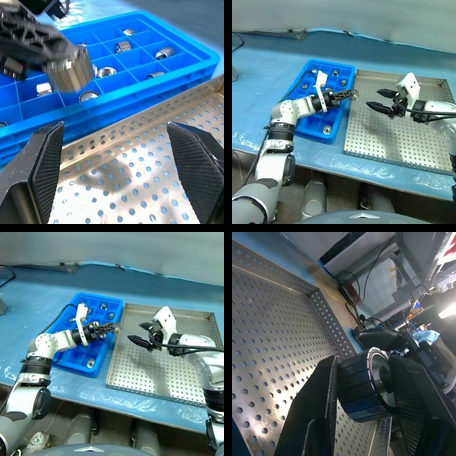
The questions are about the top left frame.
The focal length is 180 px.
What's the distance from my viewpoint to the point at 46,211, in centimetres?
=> 6.8 centimetres
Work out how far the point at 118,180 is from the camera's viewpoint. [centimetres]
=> 19.7 centimetres
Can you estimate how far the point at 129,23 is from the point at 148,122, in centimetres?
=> 23.9 centimetres
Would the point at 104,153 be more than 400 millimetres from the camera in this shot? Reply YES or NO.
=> NO
